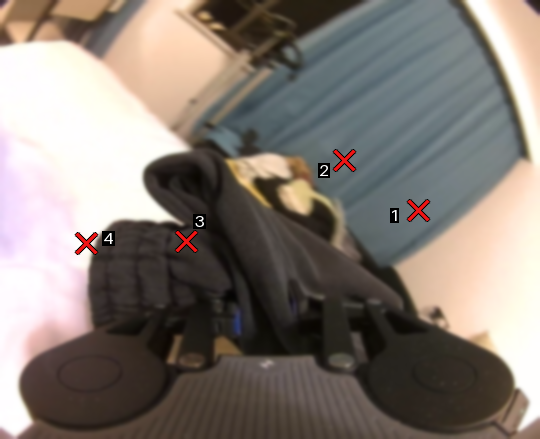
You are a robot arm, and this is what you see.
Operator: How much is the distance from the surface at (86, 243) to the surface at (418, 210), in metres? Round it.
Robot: They're about 1.9 m apart.
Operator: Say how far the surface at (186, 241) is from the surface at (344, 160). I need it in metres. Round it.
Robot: It comes to 1.5 m.
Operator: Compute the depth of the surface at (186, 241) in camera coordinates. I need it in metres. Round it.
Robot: Looks like 0.1 m.
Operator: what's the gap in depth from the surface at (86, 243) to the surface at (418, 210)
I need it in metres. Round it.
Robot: About 1.3 m further away.
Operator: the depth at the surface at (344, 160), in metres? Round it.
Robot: The camera is 1.5 m from the surface at (344, 160).
